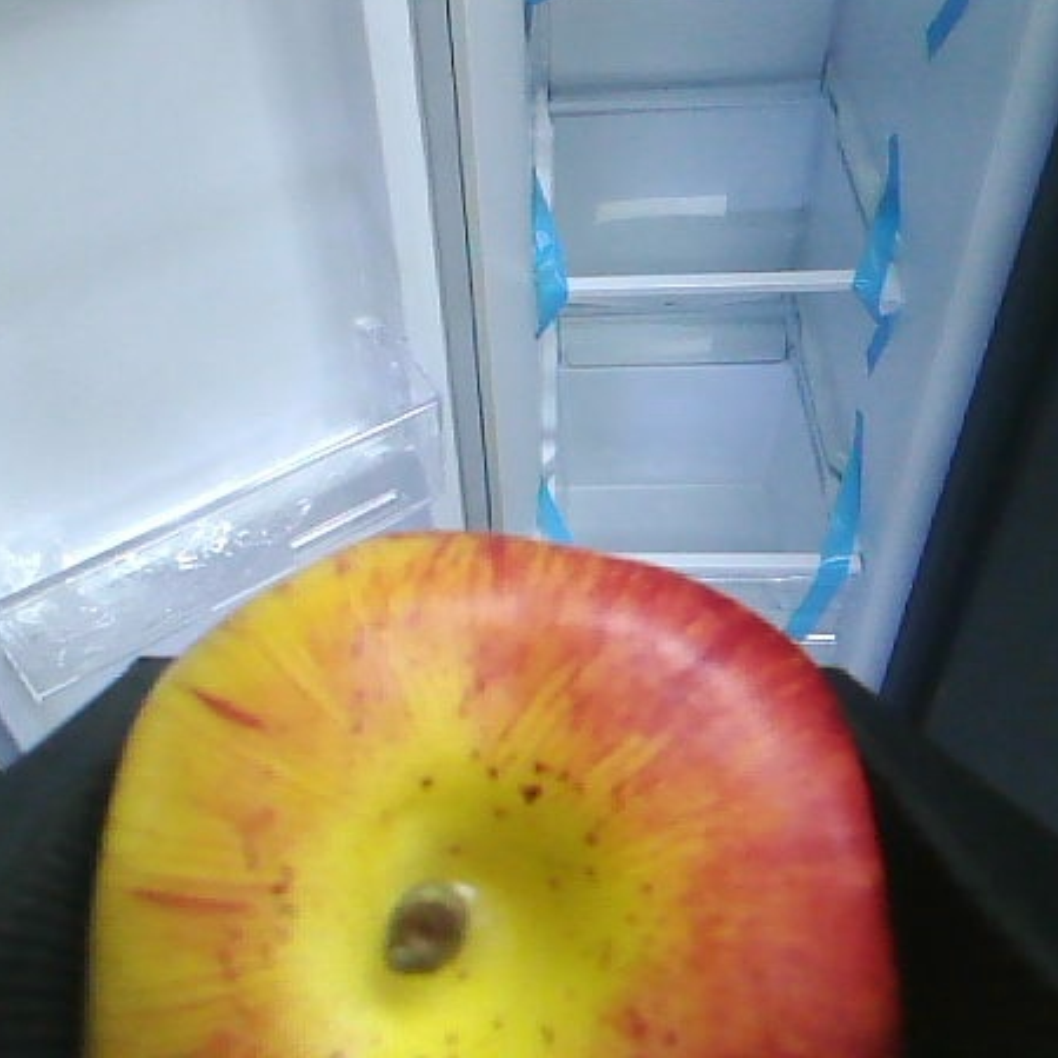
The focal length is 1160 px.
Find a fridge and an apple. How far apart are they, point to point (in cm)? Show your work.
Fridge: pixel (687, 165), depth: about 126.4 cm
Apple: pixel (494, 753), depth: about 8.9 cm
Gap in the image plane: about 40.0 cm
Depth gap = 126.4 - 8.9 = 117.5 cm
Straight-line distance = sqrt(gap in the image plane^2 + depth gap^2) = sqrt(40.0^2 + 117.5^2) = 124.1 cm
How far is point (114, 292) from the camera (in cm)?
60.5
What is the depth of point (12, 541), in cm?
63.7
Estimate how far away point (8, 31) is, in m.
0.499
